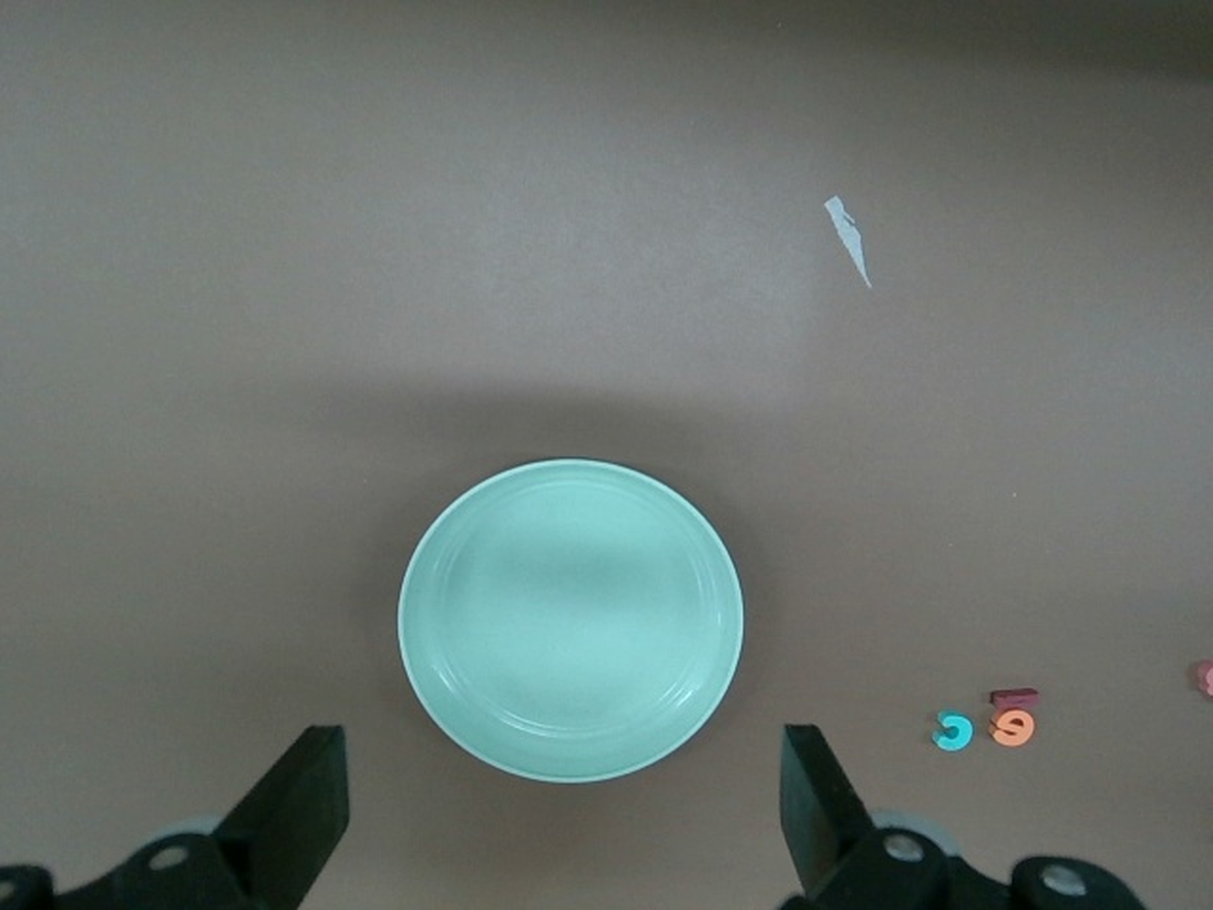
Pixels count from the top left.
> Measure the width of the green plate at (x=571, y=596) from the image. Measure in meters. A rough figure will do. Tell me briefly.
Close to 0.20 m.
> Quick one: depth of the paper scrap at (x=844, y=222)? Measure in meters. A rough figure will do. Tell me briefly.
The paper scrap at (x=844, y=222) sits about 0.41 m away.
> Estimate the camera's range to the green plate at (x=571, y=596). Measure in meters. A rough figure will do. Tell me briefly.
It's about 0.44 m away.
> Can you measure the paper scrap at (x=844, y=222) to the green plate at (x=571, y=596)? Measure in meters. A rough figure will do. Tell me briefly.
Around 0.27 m.
